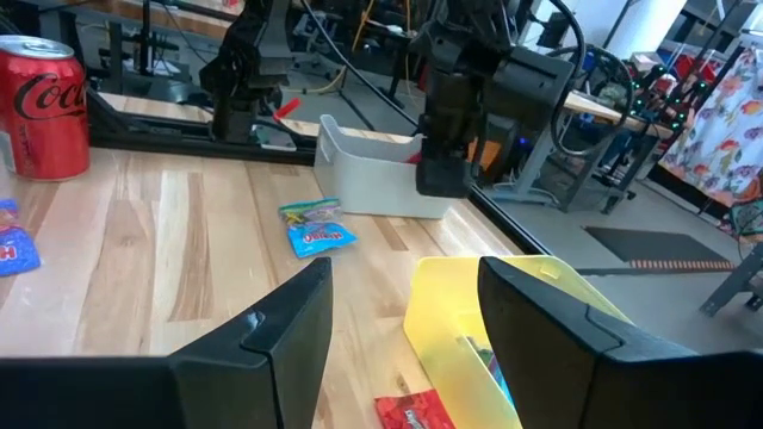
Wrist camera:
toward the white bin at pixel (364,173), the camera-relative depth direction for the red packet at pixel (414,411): farther
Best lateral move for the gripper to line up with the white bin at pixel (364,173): left.
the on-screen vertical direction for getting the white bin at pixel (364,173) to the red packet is down
